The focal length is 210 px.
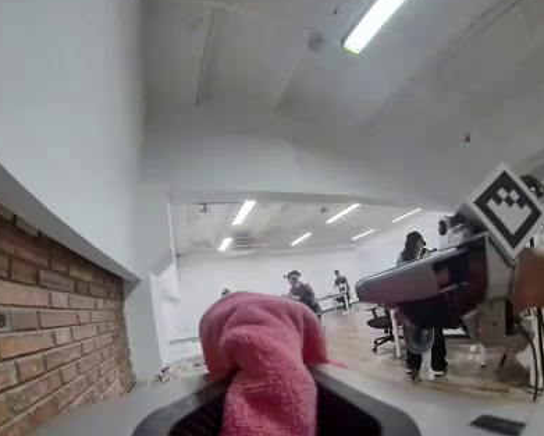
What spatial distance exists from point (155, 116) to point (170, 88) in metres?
0.302

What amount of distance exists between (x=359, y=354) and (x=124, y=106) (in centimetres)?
375.3

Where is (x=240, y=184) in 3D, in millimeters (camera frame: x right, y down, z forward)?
(-282, -303, 1896)

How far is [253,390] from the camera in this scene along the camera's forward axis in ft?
0.213

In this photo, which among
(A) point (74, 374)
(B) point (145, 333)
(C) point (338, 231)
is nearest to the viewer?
(A) point (74, 374)

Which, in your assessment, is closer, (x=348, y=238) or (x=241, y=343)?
(x=241, y=343)

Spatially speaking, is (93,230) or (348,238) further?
(348,238)

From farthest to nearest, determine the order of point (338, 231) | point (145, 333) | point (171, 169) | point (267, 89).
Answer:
point (338, 231) > point (267, 89) > point (171, 169) > point (145, 333)

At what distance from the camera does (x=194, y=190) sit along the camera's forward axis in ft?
5.655

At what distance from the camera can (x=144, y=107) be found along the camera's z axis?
1.625 metres

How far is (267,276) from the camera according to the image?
5.244 meters

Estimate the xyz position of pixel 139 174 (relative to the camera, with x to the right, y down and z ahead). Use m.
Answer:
(-1.011, -0.371, 1.486)

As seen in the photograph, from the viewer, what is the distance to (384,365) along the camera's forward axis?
6.613ft

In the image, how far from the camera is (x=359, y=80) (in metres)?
2.305

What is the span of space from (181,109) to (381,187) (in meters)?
2.649

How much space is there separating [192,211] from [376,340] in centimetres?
400.9

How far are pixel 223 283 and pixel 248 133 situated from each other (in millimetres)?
3961

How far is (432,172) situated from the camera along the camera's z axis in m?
3.753

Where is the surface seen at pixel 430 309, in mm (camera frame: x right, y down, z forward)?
(155, 80, 163)

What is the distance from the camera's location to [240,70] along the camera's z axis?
1933mm

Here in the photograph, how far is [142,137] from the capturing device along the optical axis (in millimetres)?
1594

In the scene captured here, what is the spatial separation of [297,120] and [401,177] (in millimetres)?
1899

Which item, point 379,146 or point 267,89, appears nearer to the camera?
point 267,89
